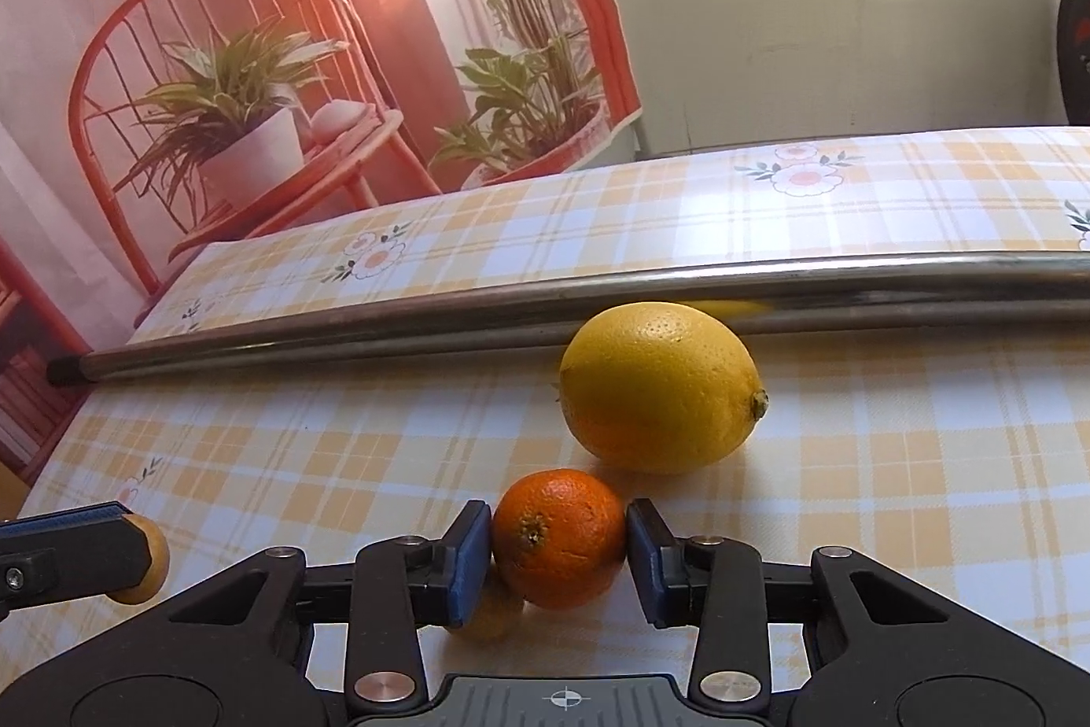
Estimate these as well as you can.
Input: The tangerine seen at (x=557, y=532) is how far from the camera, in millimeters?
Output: 126 mm from the camera.
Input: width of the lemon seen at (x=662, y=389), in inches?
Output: Close to 2.3 in.
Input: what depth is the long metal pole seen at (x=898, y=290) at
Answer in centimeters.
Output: The depth is 18.3 cm.
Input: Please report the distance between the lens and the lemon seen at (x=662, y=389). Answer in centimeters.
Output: 16.2 cm or so.
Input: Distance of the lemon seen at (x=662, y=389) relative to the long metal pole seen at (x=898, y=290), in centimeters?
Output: My estimate is 10.1 cm.
